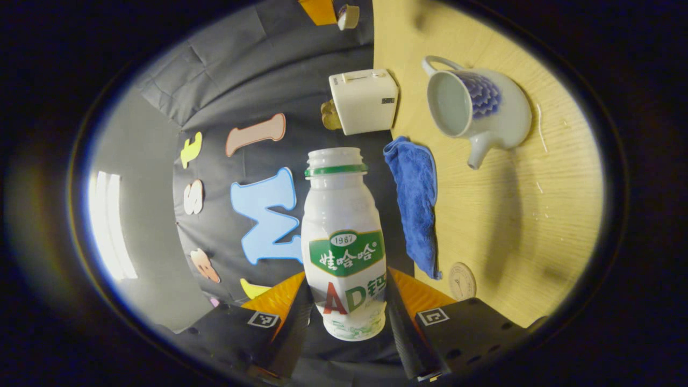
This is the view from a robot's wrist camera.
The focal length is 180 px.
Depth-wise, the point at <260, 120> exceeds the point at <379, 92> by 27 cm.
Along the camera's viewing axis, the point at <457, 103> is 12 cm out.
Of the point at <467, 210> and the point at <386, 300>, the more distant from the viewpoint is the point at <467, 210>.
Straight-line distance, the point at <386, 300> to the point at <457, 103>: 22 cm.
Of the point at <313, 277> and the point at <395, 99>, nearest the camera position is the point at <313, 277>.
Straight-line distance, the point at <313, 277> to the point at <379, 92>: 43 cm.
